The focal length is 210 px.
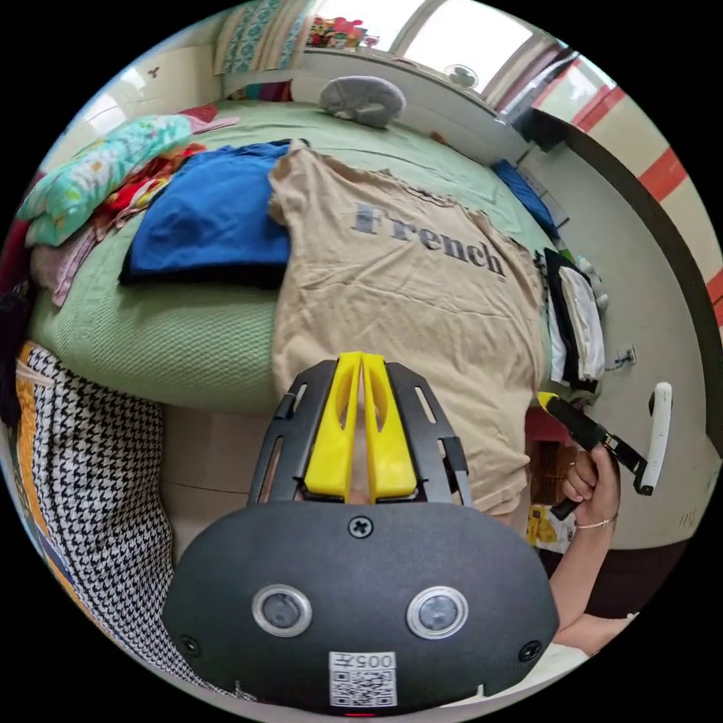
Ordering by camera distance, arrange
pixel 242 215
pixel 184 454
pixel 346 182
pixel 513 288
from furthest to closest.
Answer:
pixel 184 454
pixel 513 288
pixel 346 182
pixel 242 215

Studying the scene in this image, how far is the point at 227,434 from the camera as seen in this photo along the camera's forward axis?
63.5 centimetres

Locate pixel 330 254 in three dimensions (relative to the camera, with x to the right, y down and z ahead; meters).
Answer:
(-0.056, -0.187, 0.325)

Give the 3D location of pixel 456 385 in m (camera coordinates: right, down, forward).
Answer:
(0.154, 0.032, 0.331)

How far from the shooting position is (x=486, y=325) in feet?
1.262

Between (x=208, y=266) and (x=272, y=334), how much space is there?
138 mm

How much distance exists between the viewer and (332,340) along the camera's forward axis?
0.972ft

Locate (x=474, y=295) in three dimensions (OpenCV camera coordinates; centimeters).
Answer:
(23.7, -15.1, 40.2)

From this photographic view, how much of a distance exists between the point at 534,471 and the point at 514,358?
122.5cm

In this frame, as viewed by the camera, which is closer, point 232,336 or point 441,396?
point 232,336

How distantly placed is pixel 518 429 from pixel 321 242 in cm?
51.5

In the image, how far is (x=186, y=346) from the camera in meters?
0.236

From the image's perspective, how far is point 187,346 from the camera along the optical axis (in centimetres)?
23.6

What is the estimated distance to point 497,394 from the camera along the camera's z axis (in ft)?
1.183

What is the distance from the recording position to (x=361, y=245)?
35.0 cm

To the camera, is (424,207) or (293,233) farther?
(424,207)

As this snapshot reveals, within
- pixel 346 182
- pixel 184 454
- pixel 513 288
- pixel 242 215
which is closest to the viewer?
pixel 242 215

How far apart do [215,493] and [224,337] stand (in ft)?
2.213

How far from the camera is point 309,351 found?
0.283m

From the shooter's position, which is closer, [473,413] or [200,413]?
[473,413]

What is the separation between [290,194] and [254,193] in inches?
2.54

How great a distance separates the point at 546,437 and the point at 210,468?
1.654m

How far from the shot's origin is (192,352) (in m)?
0.240
